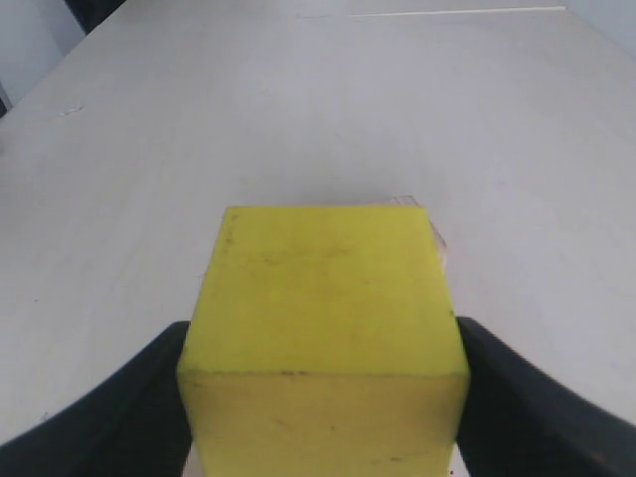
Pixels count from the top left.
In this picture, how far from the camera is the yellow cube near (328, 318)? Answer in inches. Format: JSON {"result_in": 4.1}
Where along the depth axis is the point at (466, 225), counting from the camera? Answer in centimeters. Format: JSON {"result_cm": 35.5}
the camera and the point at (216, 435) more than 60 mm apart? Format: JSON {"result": true}
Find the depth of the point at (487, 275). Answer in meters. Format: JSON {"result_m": 0.316}
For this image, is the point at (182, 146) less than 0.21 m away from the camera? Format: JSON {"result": false}
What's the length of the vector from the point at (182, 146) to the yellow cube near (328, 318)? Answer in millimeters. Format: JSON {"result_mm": 385}
